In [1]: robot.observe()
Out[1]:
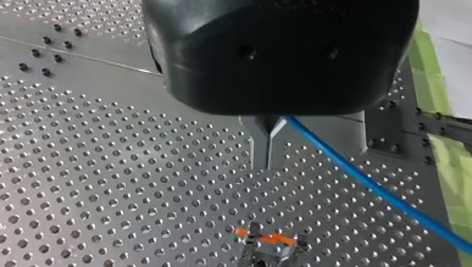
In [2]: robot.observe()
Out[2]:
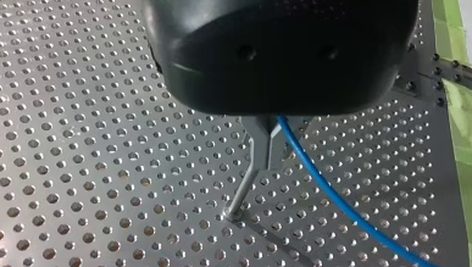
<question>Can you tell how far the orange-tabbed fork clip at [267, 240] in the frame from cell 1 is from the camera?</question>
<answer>0.204 m</answer>
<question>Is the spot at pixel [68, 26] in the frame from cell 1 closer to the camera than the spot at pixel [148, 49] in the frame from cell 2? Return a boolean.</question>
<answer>false</answer>
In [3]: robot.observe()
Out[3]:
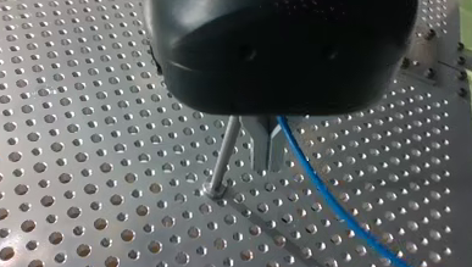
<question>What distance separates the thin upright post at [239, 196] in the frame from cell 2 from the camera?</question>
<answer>0.293 m</answer>
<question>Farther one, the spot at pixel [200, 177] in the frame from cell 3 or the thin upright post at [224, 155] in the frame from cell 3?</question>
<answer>the spot at pixel [200, 177] in the frame from cell 3</answer>
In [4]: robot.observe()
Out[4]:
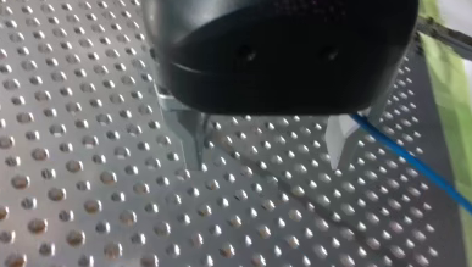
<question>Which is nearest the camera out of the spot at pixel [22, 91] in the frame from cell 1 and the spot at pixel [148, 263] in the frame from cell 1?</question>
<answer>the spot at pixel [148, 263] in the frame from cell 1</answer>
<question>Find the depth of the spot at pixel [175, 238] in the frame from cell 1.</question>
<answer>0.360 m</answer>
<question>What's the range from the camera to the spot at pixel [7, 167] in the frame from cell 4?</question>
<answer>0.205 m</answer>
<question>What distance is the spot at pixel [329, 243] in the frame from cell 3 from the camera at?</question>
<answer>0.278 m</answer>
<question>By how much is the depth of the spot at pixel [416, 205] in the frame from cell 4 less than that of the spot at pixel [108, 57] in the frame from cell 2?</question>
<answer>0.103 m</answer>
